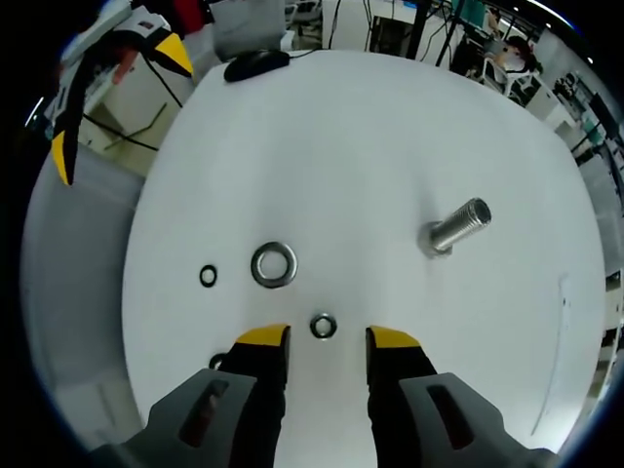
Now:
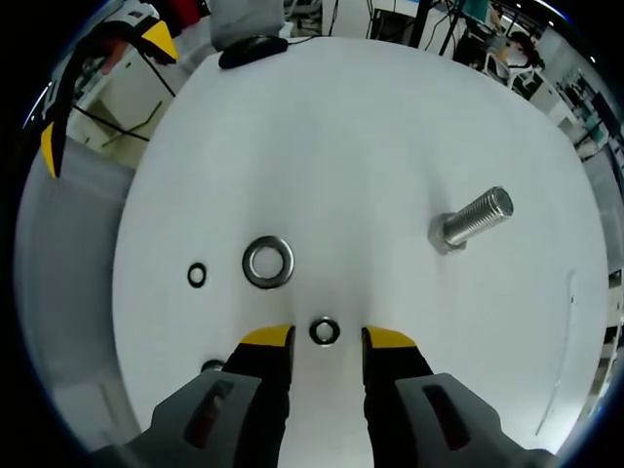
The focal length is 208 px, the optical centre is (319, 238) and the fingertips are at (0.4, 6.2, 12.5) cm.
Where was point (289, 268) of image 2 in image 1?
[292, 270]
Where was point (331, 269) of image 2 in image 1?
[329, 271]
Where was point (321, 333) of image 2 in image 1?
[320, 328]
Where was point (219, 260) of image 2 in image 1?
[229, 263]
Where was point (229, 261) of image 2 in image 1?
[238, 264]
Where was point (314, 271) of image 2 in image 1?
[314, 273]
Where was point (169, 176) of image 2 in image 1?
[179, 186]
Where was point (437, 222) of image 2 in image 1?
[425, 229]
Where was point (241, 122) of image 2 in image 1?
[246, 136]
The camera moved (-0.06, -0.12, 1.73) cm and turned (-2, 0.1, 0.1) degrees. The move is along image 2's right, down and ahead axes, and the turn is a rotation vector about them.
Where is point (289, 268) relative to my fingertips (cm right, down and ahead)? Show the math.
Match in image 1: (292, 270)
Lens distortion: small
Without the rotation = (292, 270) rotated by (2, -0.1, -0.1) degrees = (292, 263)
Disparity in y = 263 − 268 = -5 px, too small to triangulate
Depth ≈ 13.1 cm
Right of the camera = (x − centre x) × depth / focal length = (289 − 319) × 13.1 / 208 = -1.9 cm
Down from the camera = (y − centre y) × depth / focal length = (268 − 238) × 13.1 / 208 = 1.9 cm
From the fingertips = (right, down, depth) − fingertips = (-1.9, 1.9, 13.1) − (0.4, 6.2, 12.5) = (-2.3, -4.3, 0.6) cm
Between the fingers? no
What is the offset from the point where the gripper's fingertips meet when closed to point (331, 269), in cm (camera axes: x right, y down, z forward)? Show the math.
Match in image 1: (329, 271)
Lens distortion: small
Without the rotation = (329, 271) rotated by (2, -0.1, -0.1) degrees = (329, 264)
Disparity in y = 264 − 269 = -5 px, too small to triangulate
Depth ≈ 13.1 cm
Right of the camera = (x − centre x) × depth / focal length = (331 − 319) × 13.1 / 208 = 0.8 cm
Down from the camera = (y − centre y) × depth / focal length = (269 − 238) × 13.1 / 208 = 2.0 cm
From the fingertips = (right, down, depth) − fingertips = (0.8, 2.0, 13.1) − (0.4, 6.2, 12.5) = (0.4, -4.2, 0.6) cm
Between the fingers? no
